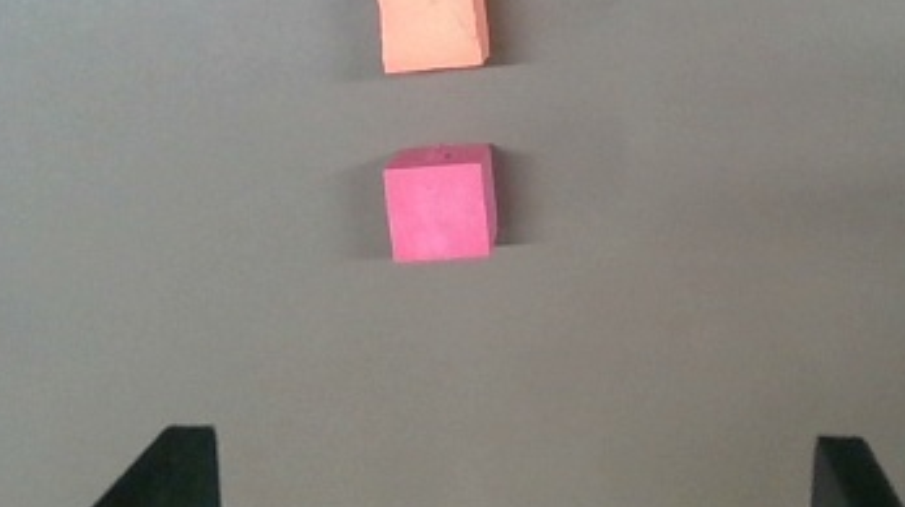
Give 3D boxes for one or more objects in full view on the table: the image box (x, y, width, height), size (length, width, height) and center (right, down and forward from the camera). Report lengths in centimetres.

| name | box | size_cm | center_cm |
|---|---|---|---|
| pink cube | [385, 143, 112, 120] | [6.3, 6.3, 5.8] | [-0.4, -3.6, 64.7] |

